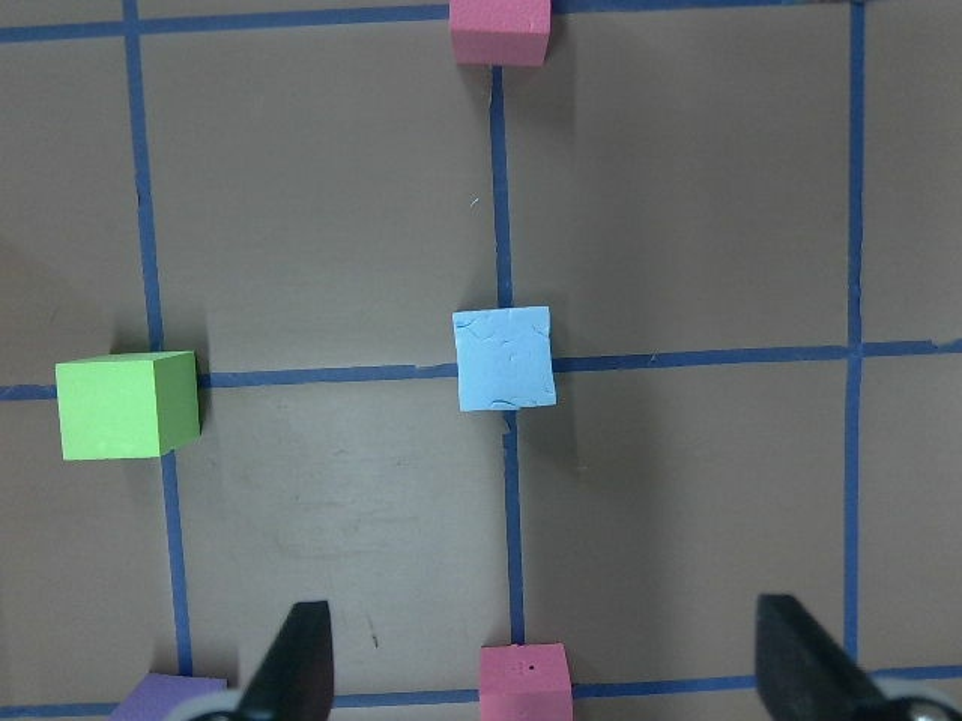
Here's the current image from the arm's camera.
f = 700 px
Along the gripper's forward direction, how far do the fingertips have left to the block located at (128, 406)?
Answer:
roughly 26.3 cm
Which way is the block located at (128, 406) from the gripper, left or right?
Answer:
left
